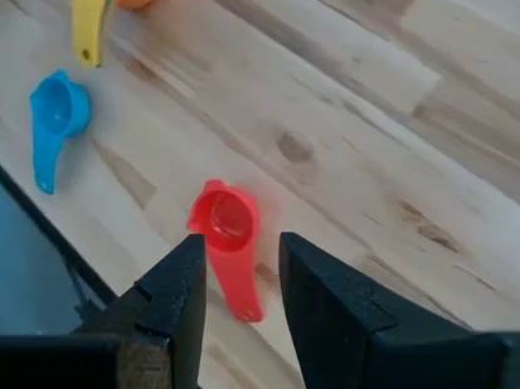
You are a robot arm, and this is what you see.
the red cup at [223, 224] depth along approach from the jaw tips: 240 millimeters.
